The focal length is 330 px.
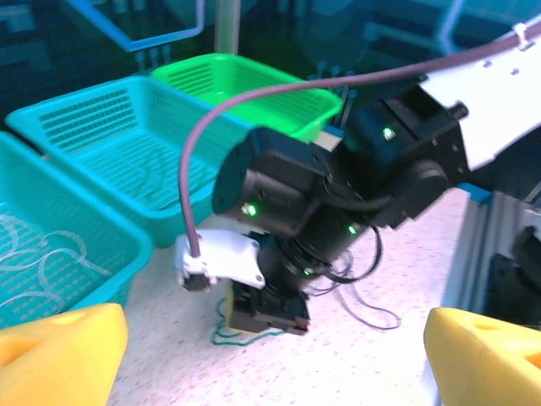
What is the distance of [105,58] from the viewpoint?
2.050 ft

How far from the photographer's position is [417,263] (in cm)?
51.7

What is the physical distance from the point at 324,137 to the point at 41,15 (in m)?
0.568

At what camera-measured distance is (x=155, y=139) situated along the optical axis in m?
0.674

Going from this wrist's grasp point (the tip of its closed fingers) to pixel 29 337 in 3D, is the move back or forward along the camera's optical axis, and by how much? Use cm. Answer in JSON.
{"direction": "back", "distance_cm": 2.2}

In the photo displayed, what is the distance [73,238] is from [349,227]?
371 mm

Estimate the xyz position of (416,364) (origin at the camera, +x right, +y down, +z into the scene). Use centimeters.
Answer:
(17.7, 19.7, 39.5)

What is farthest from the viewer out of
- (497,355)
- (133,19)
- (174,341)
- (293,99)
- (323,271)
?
(293,99)

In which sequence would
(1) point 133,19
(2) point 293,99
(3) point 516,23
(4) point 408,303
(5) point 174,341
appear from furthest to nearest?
(2) point 293,99, (1) point 133,19, (3) point 516,23, (4) point 408,303, (5) point 174,341

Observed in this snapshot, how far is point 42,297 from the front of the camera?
0.395 meters

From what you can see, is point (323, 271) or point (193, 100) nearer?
point (323, 271)

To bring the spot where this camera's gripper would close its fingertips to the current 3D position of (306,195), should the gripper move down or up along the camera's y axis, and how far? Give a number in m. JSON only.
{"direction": "up", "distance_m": 0.039}

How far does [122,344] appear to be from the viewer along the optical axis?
0.305ft

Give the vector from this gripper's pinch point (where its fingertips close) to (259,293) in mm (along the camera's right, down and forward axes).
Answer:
(-11, 45, 193)

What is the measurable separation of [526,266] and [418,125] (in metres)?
0.324

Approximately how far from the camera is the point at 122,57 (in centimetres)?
65.3

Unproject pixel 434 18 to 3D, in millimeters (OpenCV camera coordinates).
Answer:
(306, -345, 609)

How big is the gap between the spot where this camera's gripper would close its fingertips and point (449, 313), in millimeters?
46

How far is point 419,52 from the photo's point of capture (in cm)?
65.0

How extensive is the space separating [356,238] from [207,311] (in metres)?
0.241

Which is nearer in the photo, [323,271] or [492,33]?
[323,271]

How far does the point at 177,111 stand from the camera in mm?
632

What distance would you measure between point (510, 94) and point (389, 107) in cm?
7.0

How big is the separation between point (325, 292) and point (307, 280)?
188 mm

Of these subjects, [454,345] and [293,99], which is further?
[293,99]

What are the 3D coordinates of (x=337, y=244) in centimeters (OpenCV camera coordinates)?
(5.3, 3.3, 25.8)

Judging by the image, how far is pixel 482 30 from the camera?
57.9 centimetres
